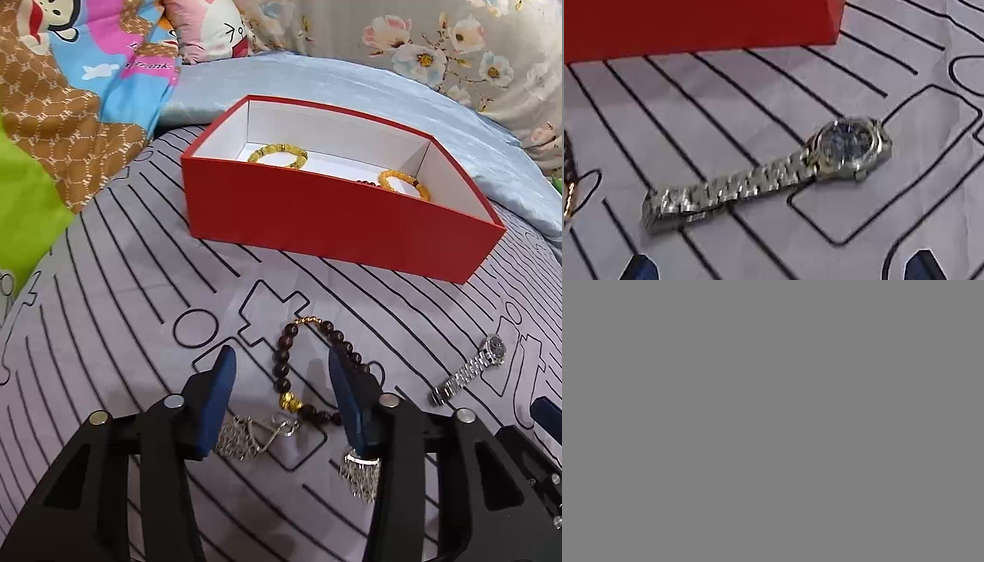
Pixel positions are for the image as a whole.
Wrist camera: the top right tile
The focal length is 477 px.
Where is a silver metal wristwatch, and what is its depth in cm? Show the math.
Position in the image: (774, 169)
Endpoints: (646, 229), (887, 134)
Size in pixels = √((887 − 646)² + (229 − 134)²) = 259 px
Actual size ≈ 9.5 cm
Depth = focal length × actual size ÷ size in pixels = 477 × 9.5 ÷ 259 = 17.5 cm
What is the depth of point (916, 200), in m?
0.153
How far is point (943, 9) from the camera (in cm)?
21.3
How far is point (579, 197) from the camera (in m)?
0.189
